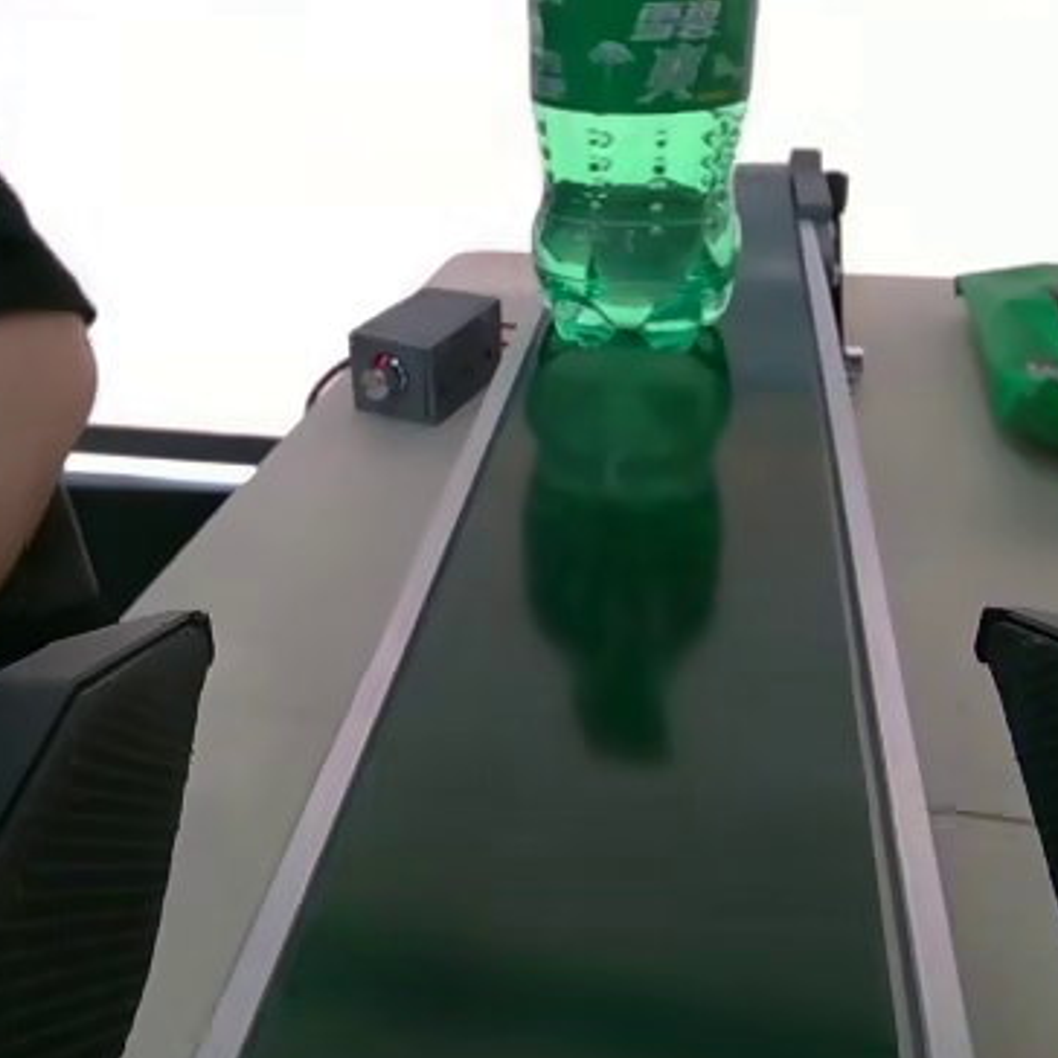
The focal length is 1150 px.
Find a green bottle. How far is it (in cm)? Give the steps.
Pixel: (617, 155)
Opposite edges: (533, 91), (748, 91)
Size in pixels = 748 - 533 = 215 px
Real size ≈ 6.1 cm
Depth = focal length · real size / size in pixels = 1150 · 6.1 / 215 = 32.6 cm
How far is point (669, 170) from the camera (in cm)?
33.0
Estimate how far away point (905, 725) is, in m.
0.199
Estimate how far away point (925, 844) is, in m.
0.175
